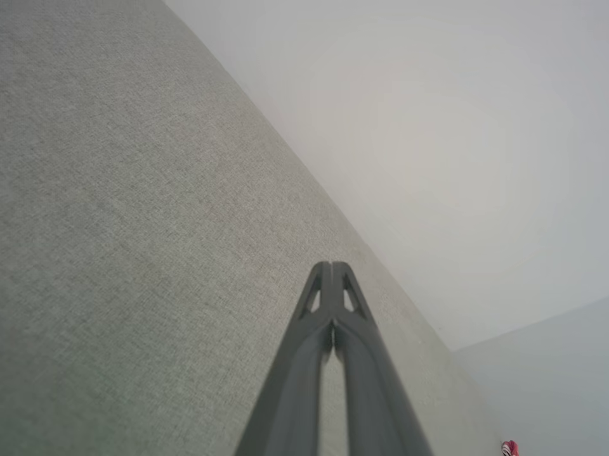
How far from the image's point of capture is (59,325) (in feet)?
0.469

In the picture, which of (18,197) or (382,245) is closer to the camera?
(18,197)

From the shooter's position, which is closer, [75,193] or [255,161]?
[75,193]

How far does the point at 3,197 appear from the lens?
0.149m

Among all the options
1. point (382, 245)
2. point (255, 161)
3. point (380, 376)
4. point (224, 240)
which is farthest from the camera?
point (382, 245)

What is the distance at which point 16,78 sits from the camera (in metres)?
0.183

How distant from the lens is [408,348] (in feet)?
1.233

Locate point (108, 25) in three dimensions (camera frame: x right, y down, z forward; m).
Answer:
(-0.172, -0.178, 0.271)

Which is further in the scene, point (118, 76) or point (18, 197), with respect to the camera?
point (118, 76)

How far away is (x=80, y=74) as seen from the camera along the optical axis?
21.8cm

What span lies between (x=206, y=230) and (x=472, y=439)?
1.578ft

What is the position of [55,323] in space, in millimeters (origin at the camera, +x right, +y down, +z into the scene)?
(-109, 42, 142)

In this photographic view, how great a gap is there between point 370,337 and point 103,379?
0.136m

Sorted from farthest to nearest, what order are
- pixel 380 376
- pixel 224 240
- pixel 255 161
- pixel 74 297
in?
pixel 255 161
pixel 224 240
pixel 74 297
pixel 380 376

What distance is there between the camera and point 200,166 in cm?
25.5

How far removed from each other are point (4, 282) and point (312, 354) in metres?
0.143

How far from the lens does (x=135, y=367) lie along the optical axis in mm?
156

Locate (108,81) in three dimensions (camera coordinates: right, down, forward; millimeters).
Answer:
(-145, -110, 234)

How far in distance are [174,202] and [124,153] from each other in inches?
1.72

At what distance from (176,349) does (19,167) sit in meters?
0.122

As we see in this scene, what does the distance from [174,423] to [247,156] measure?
0.766ft

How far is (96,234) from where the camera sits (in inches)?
6.75

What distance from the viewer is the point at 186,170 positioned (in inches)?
9.51
